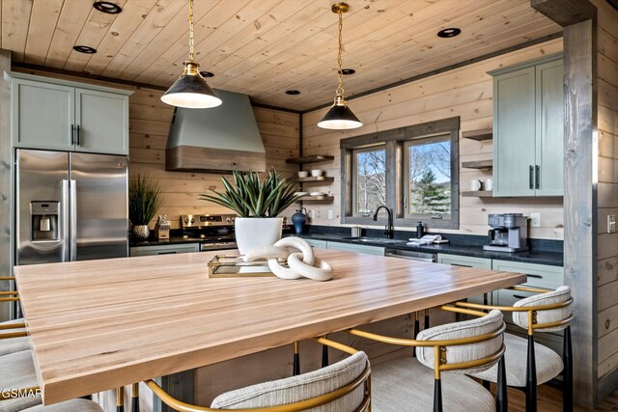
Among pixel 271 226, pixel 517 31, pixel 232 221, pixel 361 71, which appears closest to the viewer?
pixel 271 226

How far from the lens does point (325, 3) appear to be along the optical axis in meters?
2.57

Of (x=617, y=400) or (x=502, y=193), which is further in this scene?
(x=502, y=193)

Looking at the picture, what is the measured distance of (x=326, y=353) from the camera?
1.45 m

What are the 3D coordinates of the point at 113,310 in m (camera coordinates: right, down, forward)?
(-0.54, 0.29, 1.12)

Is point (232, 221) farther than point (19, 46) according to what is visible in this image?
Yes

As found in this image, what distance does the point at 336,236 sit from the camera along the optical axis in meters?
4.53

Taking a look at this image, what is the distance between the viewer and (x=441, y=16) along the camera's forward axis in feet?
9.06

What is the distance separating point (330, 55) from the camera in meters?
3.49

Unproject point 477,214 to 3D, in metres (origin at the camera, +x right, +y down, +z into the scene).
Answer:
(1.46, 0.08, 3.51)

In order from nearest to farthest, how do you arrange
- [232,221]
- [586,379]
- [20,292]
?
1. [20,292]
2. [586,379]
3. [232,221]

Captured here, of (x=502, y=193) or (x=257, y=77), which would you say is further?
(x=257, y=77)

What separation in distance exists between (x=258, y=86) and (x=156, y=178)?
58.5 inches

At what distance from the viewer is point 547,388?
2605 mm

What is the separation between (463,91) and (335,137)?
172 centimetres

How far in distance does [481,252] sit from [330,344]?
7.53ft

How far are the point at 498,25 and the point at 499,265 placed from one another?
171 cm

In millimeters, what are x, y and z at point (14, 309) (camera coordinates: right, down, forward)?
(-2314, 810, 3176)

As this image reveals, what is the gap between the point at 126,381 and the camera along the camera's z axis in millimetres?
754

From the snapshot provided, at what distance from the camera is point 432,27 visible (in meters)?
2.93

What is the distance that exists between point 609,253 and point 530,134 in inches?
37.0

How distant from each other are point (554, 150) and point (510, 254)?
77 cm

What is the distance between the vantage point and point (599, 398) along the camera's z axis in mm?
2350
